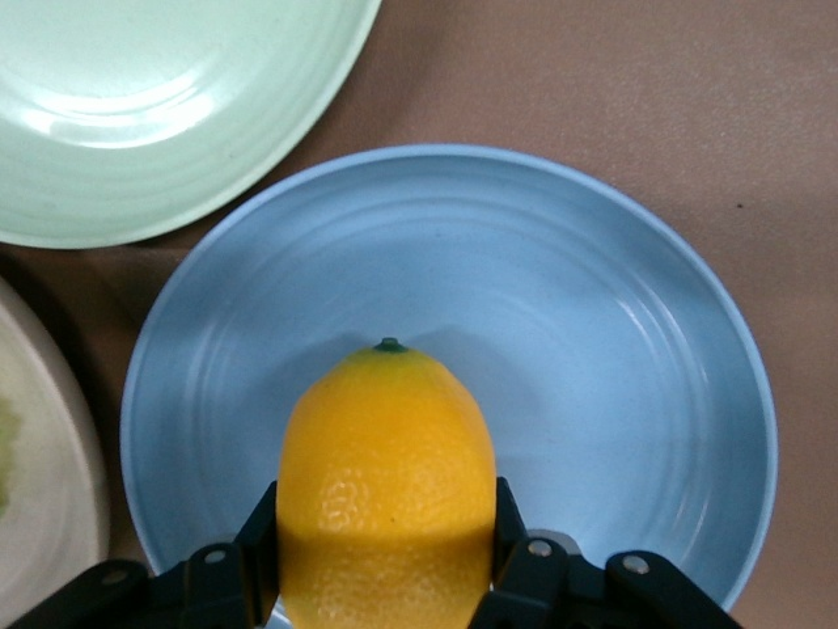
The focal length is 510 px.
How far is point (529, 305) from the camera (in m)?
0.155
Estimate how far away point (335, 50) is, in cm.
13.1
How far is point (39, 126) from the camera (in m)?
0.153
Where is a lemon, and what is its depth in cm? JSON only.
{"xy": [385, 485], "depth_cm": 11.0}
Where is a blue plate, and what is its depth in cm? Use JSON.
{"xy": [604, 350], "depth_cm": 15.5}
